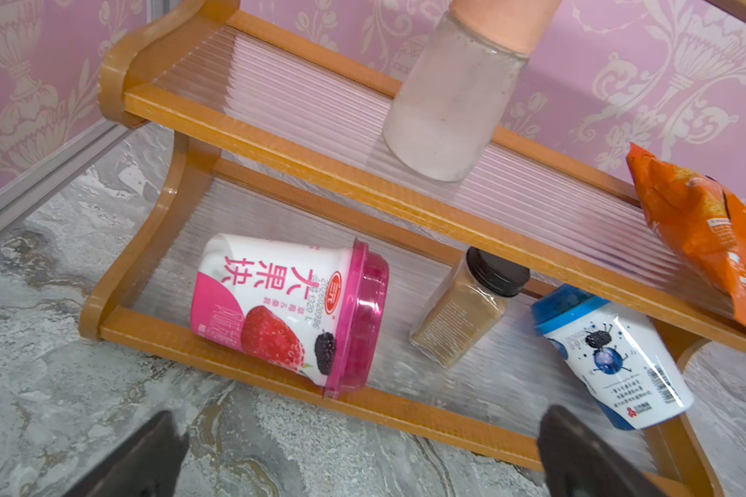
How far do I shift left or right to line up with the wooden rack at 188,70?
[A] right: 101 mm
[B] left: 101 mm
B
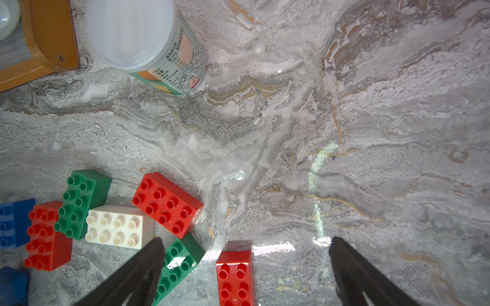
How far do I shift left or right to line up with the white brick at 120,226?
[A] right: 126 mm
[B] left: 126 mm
B
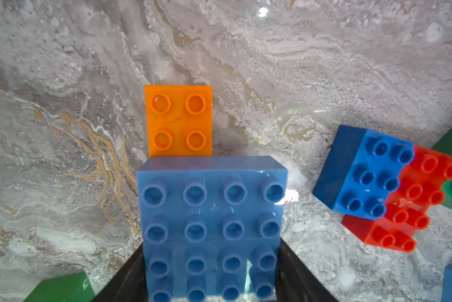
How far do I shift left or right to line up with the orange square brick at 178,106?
left: 16 mm
